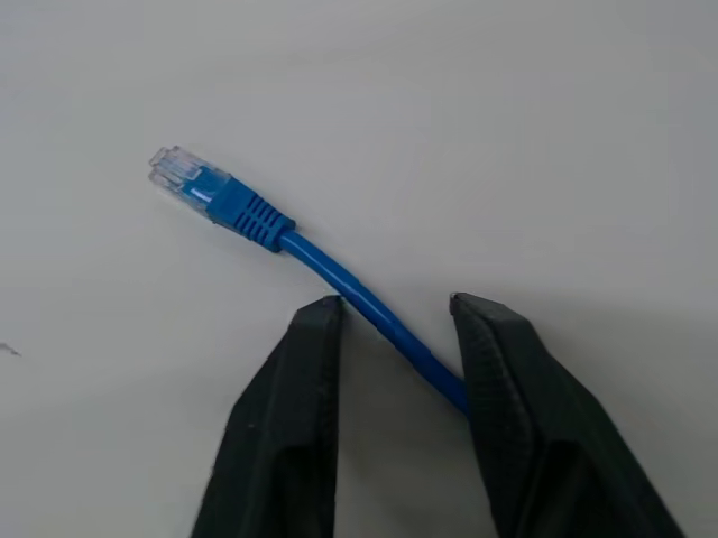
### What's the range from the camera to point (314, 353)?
roughly 7.2cm

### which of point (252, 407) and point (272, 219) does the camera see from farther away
point (272, 219)

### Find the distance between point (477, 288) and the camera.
roughly 10.0cm

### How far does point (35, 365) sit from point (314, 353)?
roughly 7.4cm

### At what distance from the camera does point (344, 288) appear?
roughly 9.8cm

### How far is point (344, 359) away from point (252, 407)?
roughly 3.3cm

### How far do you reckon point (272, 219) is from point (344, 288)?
roughly 2.4cm

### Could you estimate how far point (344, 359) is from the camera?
roughly 9.6cm

